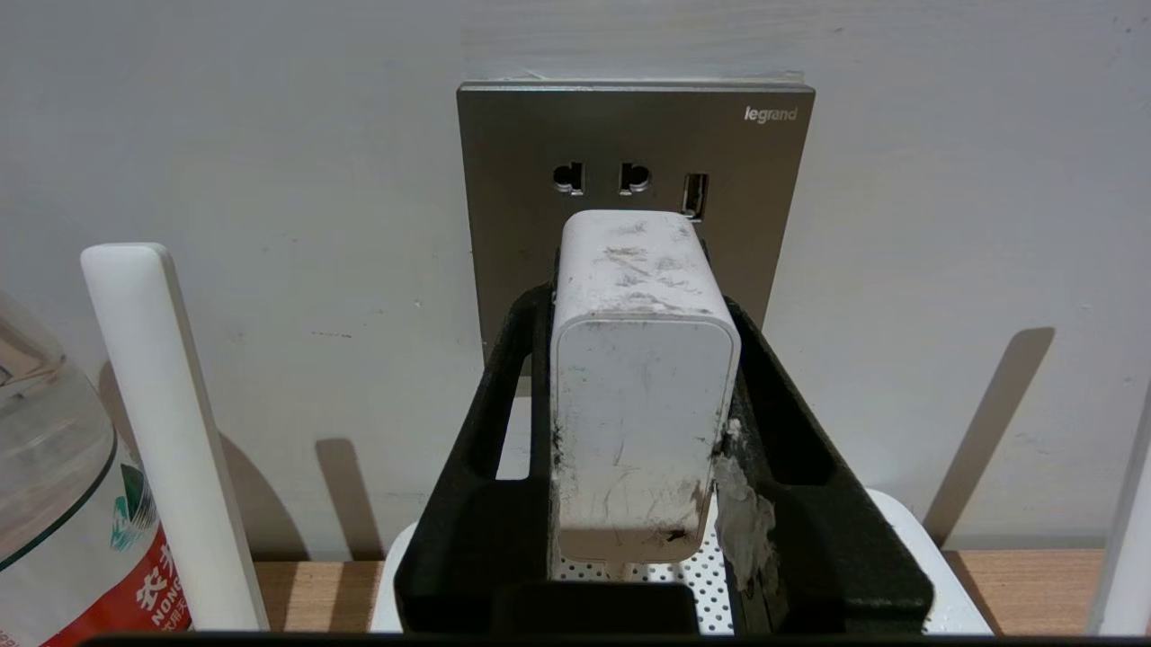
Determine whether the adapter near (644,386) is narrower than 5 centimeters.

yes

closer one? the router antenna near (162,431) / the adapter near (644,386)
Use a full sentence.

Between the router antenna near (162,431) and the adapter near (644,386), the one closer to the camera is the adapter.

Looking at this picture, how long is the adapter near (644,386)? A rough figure will do. Use a full sentence.

In the real world, the longest dimension of the adapter near (644,386) is about 7 centimeters.

What depth does the camera see the wall socket near (629,136) at? A rough figure will do. Use a full sentence.

The camera is separated from the wall socket near (629,136) by 15 centimeters.

